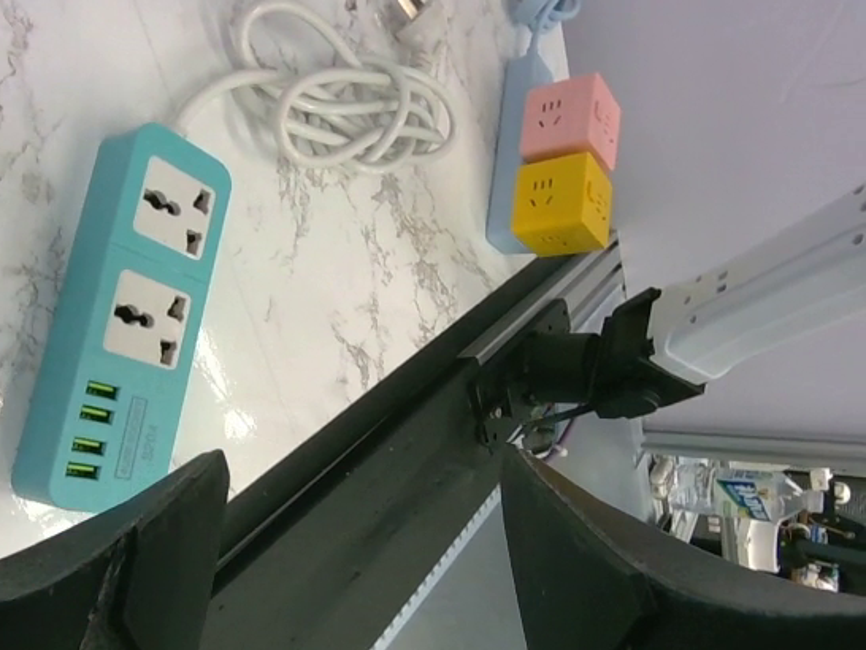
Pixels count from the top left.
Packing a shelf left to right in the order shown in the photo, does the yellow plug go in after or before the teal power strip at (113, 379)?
after
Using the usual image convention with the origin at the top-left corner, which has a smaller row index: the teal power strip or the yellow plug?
the yellow plug
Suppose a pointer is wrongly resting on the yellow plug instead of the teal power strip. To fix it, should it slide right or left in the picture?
left
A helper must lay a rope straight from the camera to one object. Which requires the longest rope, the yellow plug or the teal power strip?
the yellow plug
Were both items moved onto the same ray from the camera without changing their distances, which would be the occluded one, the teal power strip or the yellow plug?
the yellow plug
